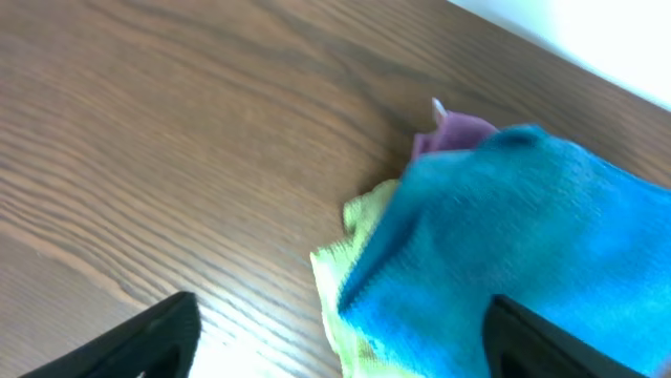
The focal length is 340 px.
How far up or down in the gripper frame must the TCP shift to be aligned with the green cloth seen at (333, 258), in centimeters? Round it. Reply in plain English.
You'd move 6 centimetres down.
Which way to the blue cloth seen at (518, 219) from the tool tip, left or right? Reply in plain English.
The blue cloth seen at (518, 219)? right.
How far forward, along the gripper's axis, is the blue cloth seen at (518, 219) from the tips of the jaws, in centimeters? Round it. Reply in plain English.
7 centimetres or so.
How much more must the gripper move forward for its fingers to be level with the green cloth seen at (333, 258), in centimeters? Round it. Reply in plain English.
10 centimetres ahead.
